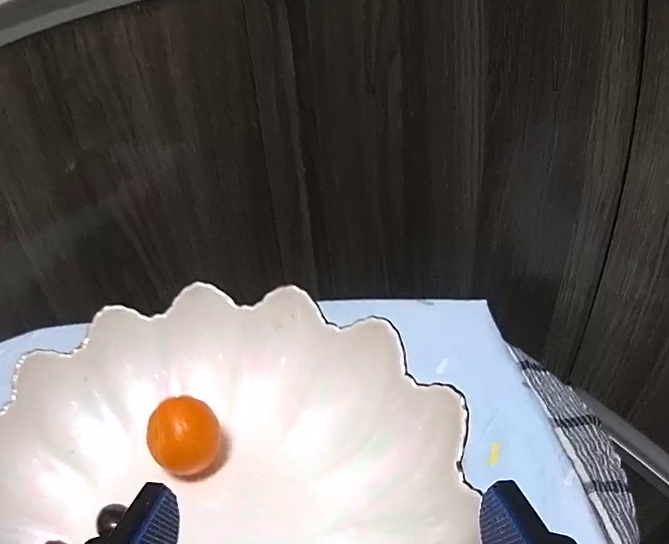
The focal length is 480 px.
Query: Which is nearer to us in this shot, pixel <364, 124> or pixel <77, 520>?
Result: pixel <77, 520>
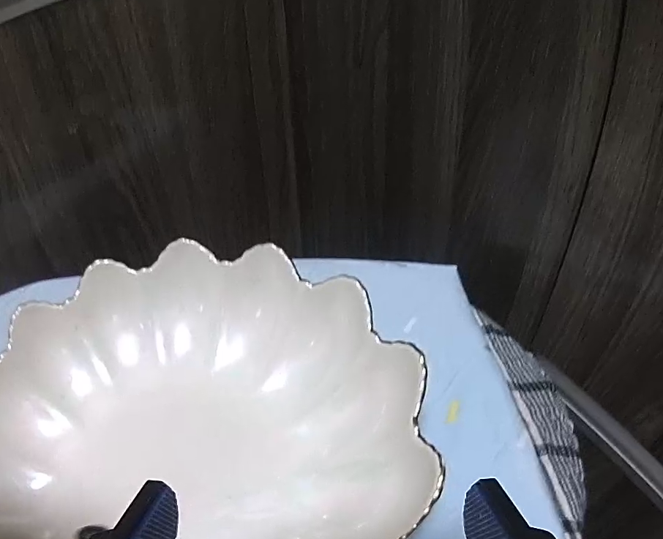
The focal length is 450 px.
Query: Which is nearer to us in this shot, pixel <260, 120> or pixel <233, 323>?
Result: pixel <233, 323>
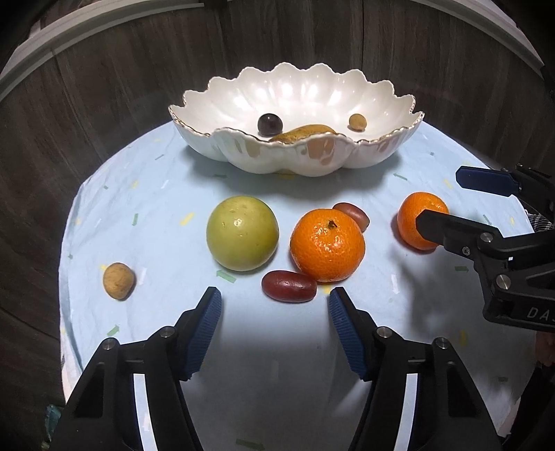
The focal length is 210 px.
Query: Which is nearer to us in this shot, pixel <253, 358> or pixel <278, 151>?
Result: pixel <253, 358>
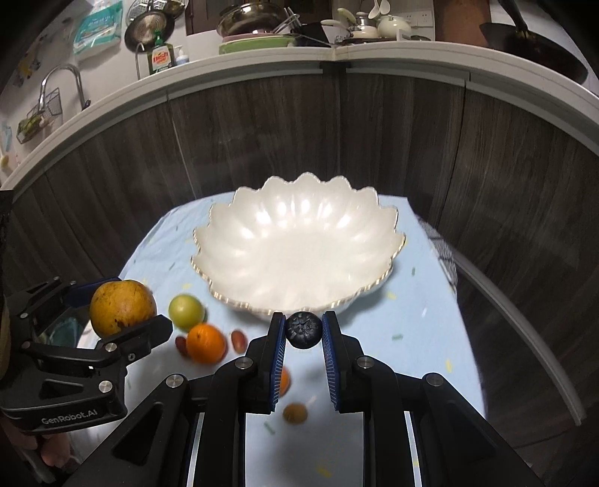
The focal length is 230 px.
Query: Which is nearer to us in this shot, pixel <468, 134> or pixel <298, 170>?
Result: pixel <468, 134>
